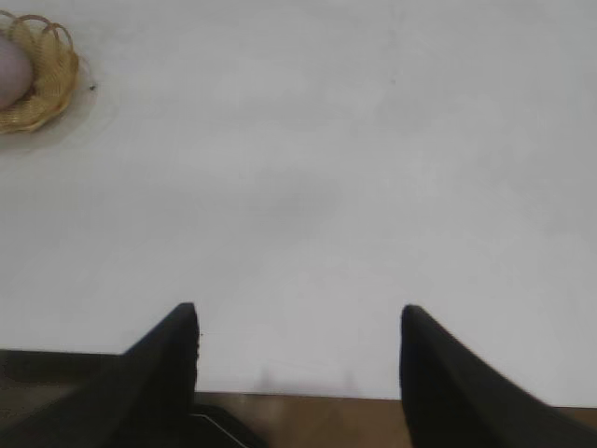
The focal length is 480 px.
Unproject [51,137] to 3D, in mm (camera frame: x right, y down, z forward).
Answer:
(-213, -65, 412)

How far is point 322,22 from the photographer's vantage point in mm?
461

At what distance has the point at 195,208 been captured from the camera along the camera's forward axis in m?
0.39

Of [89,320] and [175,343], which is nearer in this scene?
[175,343]

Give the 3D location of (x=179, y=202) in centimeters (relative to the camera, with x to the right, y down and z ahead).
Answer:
(-9.9, -1.0, 39.0)

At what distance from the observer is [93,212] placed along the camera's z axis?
1.266ft

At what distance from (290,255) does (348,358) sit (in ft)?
0.29

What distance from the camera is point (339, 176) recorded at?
40.0cm

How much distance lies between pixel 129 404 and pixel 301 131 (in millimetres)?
356

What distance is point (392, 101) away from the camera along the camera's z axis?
0.43 metres

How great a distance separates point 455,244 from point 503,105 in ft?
0.46

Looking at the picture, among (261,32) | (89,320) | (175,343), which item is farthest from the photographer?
(261,32)

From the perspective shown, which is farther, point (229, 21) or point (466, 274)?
point (229, 21)

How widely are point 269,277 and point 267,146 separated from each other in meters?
0.12

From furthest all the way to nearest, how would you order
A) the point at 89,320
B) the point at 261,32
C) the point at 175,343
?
1. the point at 261,32
2. the point at 89,320
3. the point at 175,343

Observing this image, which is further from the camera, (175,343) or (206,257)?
(206,257)

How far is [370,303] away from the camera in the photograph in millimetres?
360

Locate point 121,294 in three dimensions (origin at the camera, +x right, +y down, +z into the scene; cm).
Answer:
(-13.5, 6.0, 36.1)

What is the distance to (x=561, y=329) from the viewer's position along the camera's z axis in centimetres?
35.5

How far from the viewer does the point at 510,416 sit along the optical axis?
0.07 meters

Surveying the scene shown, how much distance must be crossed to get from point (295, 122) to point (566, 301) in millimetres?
258

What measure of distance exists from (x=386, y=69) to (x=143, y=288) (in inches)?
11.21

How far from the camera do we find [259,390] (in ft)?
1.10
